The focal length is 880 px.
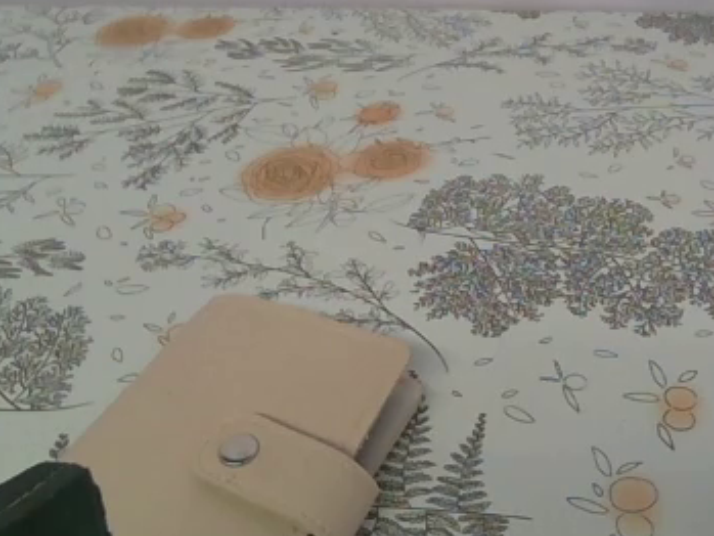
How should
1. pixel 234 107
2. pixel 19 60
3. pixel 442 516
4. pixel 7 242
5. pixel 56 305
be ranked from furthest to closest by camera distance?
1. pixel 19 60
2. pixel 234 107
3. pixel 7 242
4. pixel 56 305
5. pixel 442 516

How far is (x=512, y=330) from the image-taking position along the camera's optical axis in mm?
282

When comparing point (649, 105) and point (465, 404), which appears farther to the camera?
point (649, 105)

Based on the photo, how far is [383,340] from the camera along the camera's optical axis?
0.861ft

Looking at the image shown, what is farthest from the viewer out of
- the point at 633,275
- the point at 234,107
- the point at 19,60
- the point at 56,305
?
the point at 19,60

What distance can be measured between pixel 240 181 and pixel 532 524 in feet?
0.645

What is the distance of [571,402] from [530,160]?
127mm

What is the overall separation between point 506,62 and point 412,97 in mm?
54

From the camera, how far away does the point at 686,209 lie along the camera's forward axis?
0.316 meters

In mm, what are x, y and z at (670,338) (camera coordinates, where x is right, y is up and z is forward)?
(99, -23, 269)

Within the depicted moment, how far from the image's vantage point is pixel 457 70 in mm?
419

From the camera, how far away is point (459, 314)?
292mm

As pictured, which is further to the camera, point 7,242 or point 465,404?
point 7,242

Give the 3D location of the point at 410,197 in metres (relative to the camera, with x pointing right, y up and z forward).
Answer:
(0.022, 0.028, 0.345)

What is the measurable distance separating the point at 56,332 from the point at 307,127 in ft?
0.458

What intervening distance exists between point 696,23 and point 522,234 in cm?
19.6

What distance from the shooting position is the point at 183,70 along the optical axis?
1.478 feet

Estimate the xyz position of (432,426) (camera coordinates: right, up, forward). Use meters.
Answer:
(0.023, -0.046, 0.258)

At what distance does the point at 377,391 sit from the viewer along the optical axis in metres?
0.249

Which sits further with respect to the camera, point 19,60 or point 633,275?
point 19,60

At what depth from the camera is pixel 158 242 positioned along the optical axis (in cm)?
34.3

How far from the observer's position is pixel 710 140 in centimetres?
34.8

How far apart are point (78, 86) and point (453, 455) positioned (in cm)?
29.3
